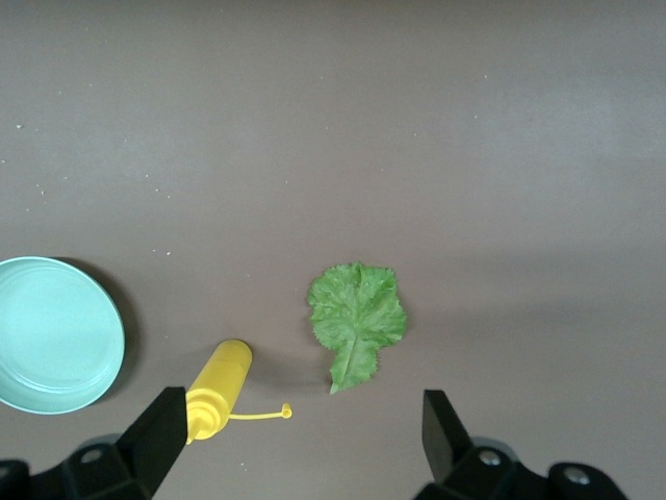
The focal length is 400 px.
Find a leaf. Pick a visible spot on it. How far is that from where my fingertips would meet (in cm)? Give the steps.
Where the fingertips would meet: at (309, 398), depth ≈ 16.4 cm
Leaf: at (359, 318), depth ≈ 49.6 cm
Ahead = object depth - fingertip depth = 49.6 - 16.4 = 33.2 cm
Right of the fingertips ≈ 4.0 cm
Down from the fingertips ≈ 2.2 cm
Distance = sqrt(ahead^2 + right^2 + down^2) = sqrt(33.2^2 + 4.0^2 + 2.2^2) = 33.5 cm
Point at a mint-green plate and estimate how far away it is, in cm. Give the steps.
Position in the image: (60, 325)
Opposite edges: (61, 261), (61, 413)
Span in the image = 413 - 261 = 152 px
True span ≈ 19.1 cm
Depth = focal length * true span / span in the image = 400 * 19.1 / 152 = 50.3 cm
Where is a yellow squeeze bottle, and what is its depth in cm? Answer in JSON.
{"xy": [211, 396], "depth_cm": 37.6}
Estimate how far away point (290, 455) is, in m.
0.535
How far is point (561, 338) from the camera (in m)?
0.511
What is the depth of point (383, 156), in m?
0.475
